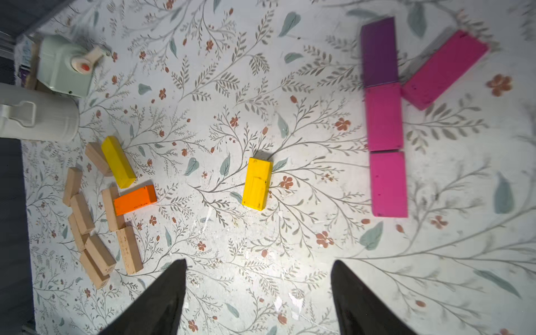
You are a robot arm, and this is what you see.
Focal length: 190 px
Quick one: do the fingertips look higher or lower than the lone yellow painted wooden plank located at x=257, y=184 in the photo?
Lower.
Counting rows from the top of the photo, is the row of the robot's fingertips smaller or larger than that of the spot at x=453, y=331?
Smaller.
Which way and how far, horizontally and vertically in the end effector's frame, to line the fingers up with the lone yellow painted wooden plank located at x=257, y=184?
Left by 0.2 in, down by 1.5 in.
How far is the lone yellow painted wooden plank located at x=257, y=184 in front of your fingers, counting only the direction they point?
Roughly 5.5 in.
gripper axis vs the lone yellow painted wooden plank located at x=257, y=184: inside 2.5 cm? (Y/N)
N
